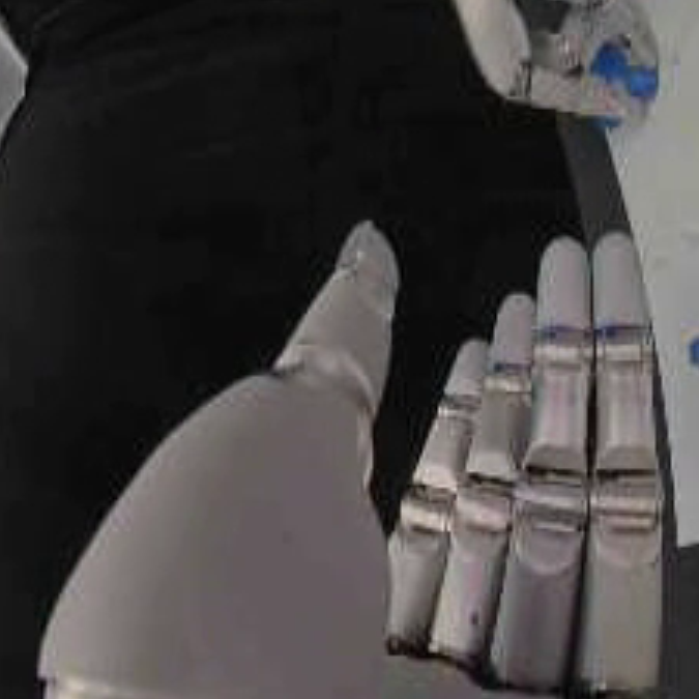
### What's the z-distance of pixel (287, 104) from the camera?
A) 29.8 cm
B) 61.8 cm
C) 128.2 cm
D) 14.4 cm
C

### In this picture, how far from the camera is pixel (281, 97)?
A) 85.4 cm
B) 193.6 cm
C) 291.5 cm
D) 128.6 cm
D

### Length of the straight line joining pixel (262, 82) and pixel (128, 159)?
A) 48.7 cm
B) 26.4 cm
A

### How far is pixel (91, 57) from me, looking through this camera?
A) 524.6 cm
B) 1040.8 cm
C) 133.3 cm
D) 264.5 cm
C

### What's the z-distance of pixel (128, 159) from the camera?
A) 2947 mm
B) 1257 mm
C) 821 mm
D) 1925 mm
B

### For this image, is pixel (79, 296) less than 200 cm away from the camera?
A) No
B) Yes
B

